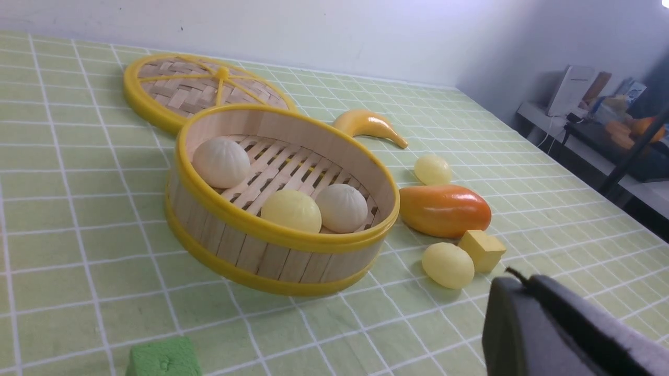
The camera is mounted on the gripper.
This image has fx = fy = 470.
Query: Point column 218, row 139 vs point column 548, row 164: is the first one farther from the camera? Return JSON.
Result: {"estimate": false}
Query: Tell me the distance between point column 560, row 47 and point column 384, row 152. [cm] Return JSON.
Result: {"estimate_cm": 82.9}
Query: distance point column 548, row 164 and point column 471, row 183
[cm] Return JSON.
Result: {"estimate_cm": 29.9}
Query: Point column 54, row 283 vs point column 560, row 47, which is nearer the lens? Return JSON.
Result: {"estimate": "point column 54, row 283"}
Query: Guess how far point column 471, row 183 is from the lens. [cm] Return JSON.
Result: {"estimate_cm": 72.4}
